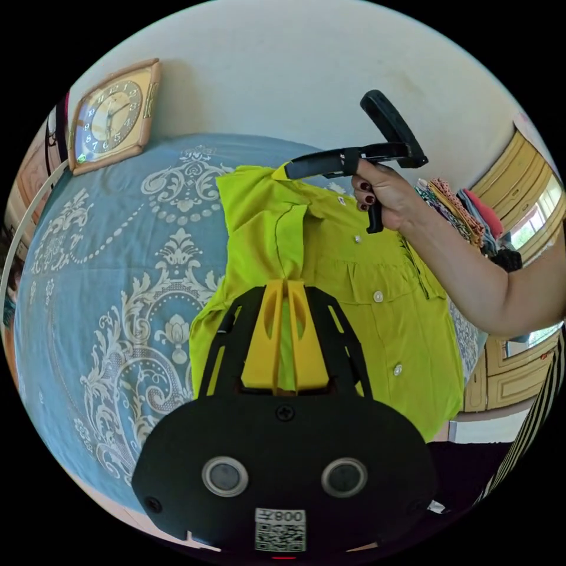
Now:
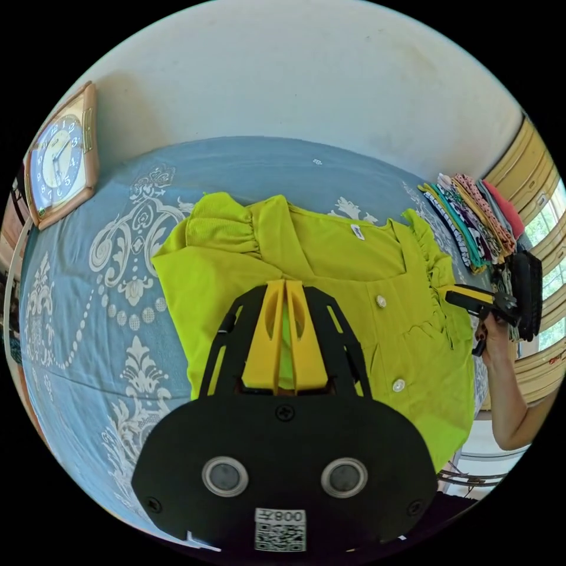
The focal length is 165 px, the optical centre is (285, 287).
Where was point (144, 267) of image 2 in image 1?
[195, 193]
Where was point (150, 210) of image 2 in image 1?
[199, 166]
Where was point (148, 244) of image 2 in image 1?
[199, 183]
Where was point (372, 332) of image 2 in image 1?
[353, 253]
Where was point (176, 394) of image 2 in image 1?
[206, 265]
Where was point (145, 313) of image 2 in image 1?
[193, 216]
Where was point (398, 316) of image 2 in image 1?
[373, 251]
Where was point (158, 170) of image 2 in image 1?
[202, 146]
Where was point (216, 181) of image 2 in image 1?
[247, 159]
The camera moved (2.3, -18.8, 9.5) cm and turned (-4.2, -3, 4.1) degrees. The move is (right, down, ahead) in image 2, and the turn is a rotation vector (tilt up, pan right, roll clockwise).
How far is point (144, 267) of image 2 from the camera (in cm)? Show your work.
Match in image 1: (195, 193)
Lens distortion: too large to triangulate
Depth by eye ≈ 20.7 cm
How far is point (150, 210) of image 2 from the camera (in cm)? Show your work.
Match in image 1: (199, 166)
Lens distortion: too large to triangulate
Depth by eye ≈ 24.0 cm
